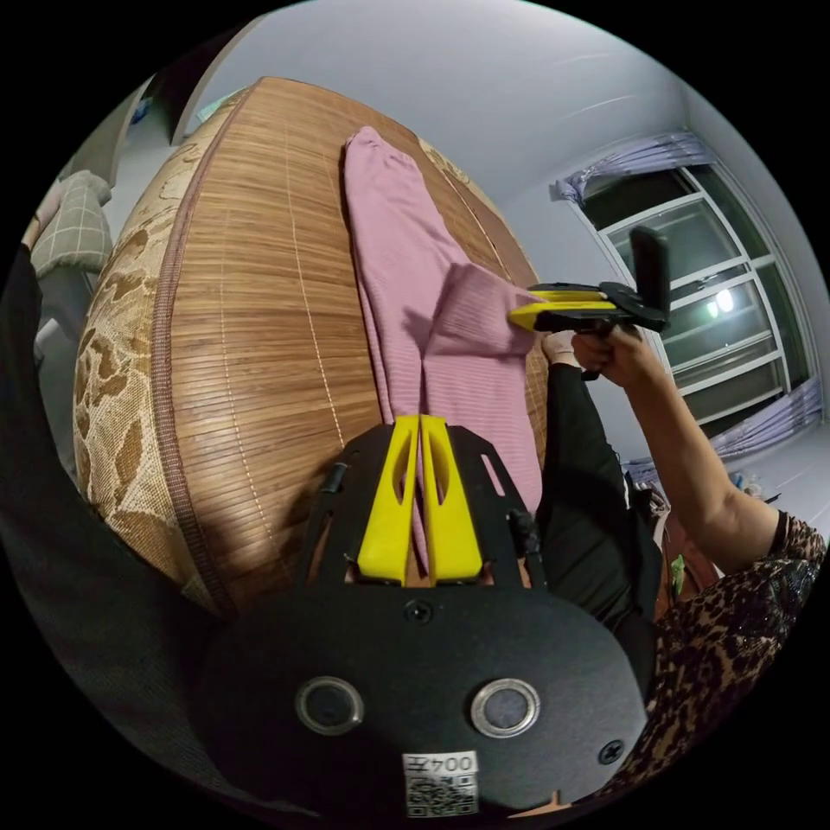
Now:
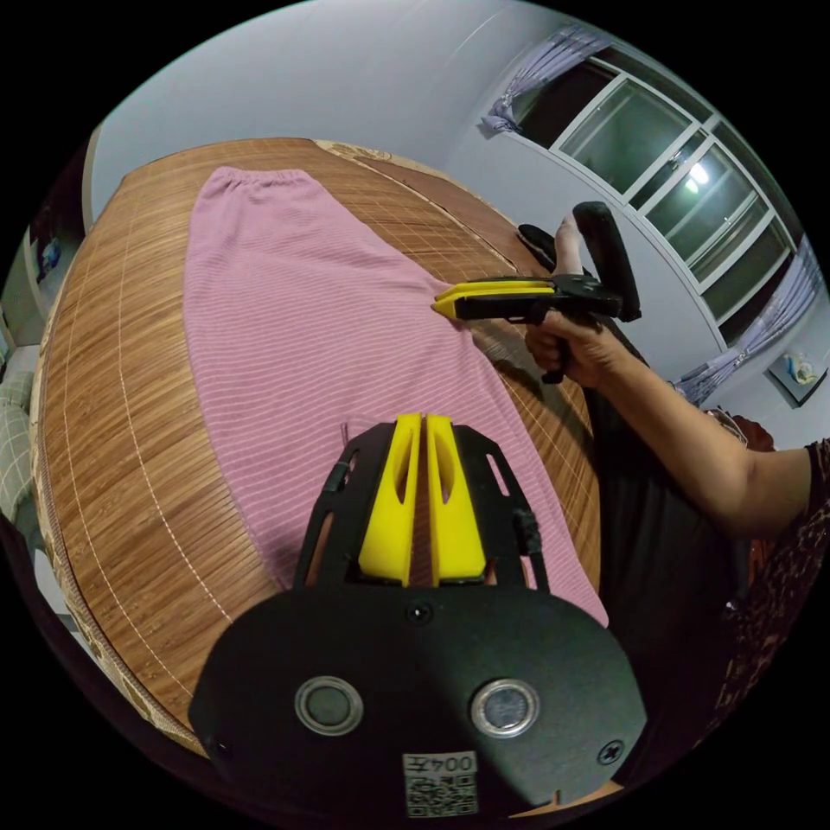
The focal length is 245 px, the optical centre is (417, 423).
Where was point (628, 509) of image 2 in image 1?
[558, 493]
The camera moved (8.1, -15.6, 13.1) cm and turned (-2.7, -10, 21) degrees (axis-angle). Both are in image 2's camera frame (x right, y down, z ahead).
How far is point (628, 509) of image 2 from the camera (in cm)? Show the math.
Match in image 1: (558, 493)
Lens distortion: too large to triangulate
Depth by eye ≈ 32.5 cm
